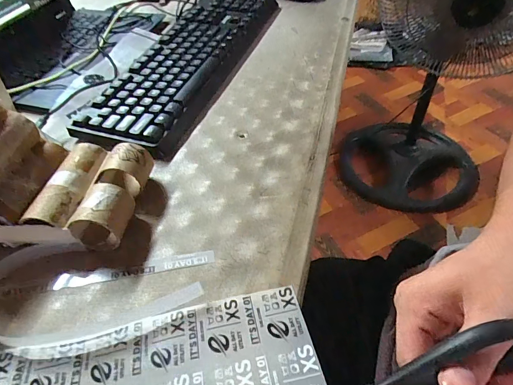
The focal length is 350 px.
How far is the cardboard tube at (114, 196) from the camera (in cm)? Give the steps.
Edge pixels: (143, 147), (85, 246)
Actual size ≈ 10.8 cm
Size in the image = √((143 − 85)² + (246 − 147)²) = 115 px
Depth = focal length × actual size / size in the image = 350 × 10.8 / 115 = 32.9 cm
